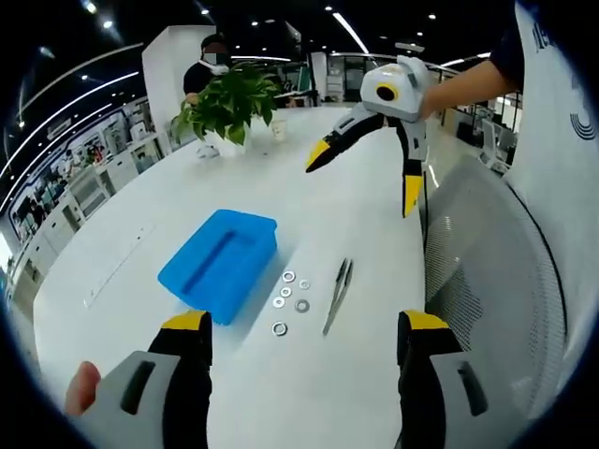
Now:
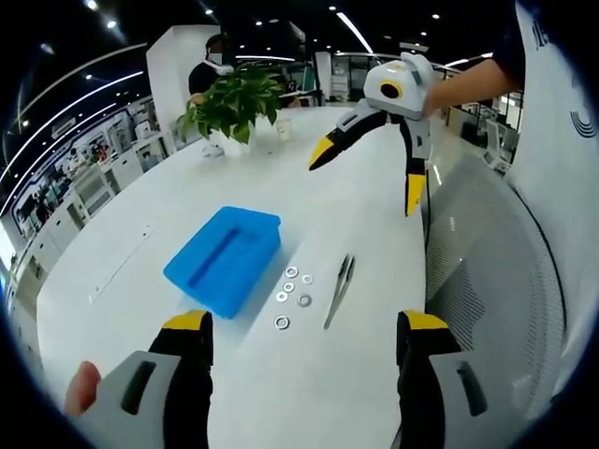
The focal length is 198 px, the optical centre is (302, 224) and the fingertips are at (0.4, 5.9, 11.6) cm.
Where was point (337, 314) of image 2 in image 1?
[336, 319]
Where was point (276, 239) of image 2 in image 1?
[272, 243]
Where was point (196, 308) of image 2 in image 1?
[193, 310]
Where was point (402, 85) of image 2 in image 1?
[398, 88]
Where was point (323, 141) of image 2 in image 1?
[320, 144]
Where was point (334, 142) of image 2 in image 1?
[331, 145]
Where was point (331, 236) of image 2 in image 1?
[328, 239]
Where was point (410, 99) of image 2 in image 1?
[406, 101]
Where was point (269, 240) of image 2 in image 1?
[265, 244]
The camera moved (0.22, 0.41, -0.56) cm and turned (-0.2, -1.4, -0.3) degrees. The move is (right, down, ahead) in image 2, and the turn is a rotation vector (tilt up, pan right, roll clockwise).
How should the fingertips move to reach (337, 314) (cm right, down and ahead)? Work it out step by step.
Same point in image 1: (336, 319)
Lens distortion: small
Corrected for the turn = (336, 319) rotated by (0.2, 1.4, 0.3) degrees = (340, 319)
Disparity in y = 319 − 314 = 5 px, too small to triangulate
Estimated depth ≈ 22.8 cm
Right of the camera ≈ 4.4 cm
Down from the camera ≈ 11.3 cm
From the fingertips = (right, down, depth) − fingertips = (4.4, 11.3, 22.8) − (0.4, 5.9, 11.6) = (4.0, 5.4, 11.2) cm
If I closed now, would that point be between the fingertips? no
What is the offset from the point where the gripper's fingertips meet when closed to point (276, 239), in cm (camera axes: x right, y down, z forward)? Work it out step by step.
Same point in image 1: (272, 243)
Lens distortion: small
Corrected for the turn = (272, 243) rotated by (0.2, 1.4, 0.3) degrees = (277, 242)
Disparity in y = 242 − 239 = 3 px, too small to triangulate
Estimated depth ≈ 30.9 cm
Right of the camera = (x − centre x) × depth ÷ focal length = (276 − 302) × 30.9 ÷ 198 = -4.1 cm
Down from the camera = (y − centre y) × depth ÷ focal length = (239 − 224) × 30.9 ÷ 198 = 2.3 cm
From the fingertips = (right, down, depth) − fingertips = (-4.1, 2.3, 30.9) − (0.4, 5.9, 11.6) = (-4.5, -3.6, 19.3) cm
If I closed now, would that point be between the fingertips? no
